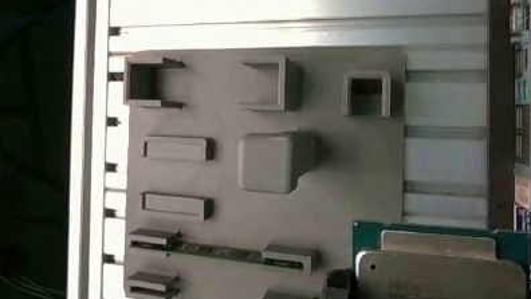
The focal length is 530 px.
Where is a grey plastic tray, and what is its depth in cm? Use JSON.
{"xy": [260, 162], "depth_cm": 23.8}
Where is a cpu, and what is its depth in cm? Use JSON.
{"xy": [433, 298], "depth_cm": 15.3}
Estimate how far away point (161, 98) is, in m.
0.377
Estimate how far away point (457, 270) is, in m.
0.153
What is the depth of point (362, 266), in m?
0.162
